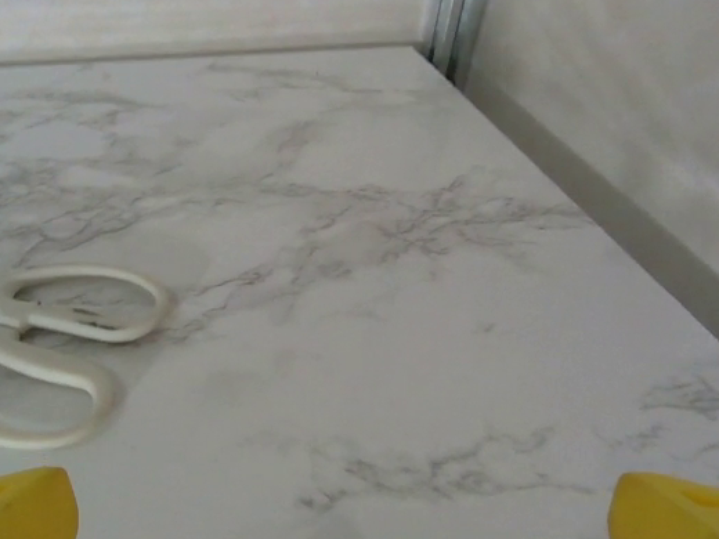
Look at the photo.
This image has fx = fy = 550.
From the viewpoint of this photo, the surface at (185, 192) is 0.28 metres away.
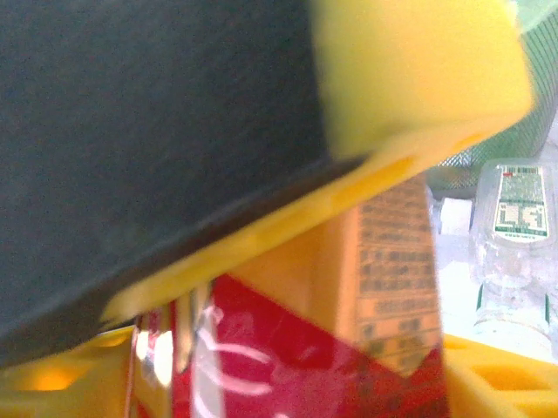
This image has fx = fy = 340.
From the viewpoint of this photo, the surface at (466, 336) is 0.25 metres away.
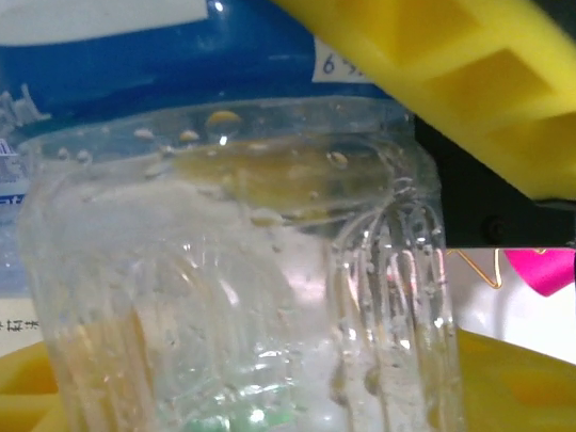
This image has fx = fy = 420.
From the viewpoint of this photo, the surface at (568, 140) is 0.04 metres away.
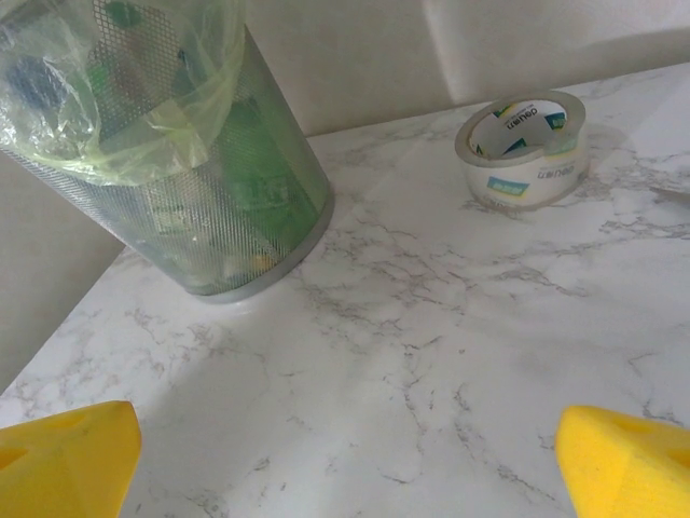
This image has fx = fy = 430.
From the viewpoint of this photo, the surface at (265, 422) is 0.33 metres away.
